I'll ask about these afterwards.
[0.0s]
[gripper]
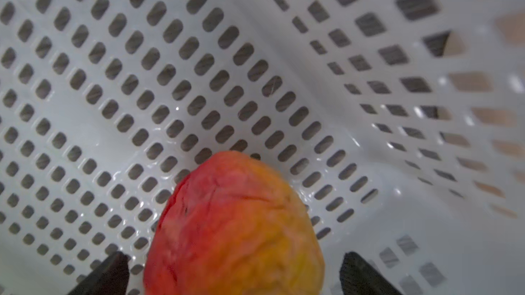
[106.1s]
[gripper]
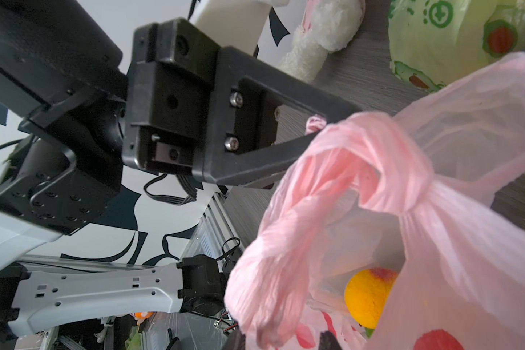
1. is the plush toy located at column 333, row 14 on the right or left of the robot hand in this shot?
right
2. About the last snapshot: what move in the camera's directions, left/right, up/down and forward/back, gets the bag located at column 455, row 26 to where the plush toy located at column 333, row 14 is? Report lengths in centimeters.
4.7 to the left, then 12.9 up, then 16.9 forward
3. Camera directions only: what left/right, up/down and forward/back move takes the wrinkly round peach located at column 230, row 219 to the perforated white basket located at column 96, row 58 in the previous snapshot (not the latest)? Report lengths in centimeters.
6.2 to the left, then 5.7 up, then 3.2 forward
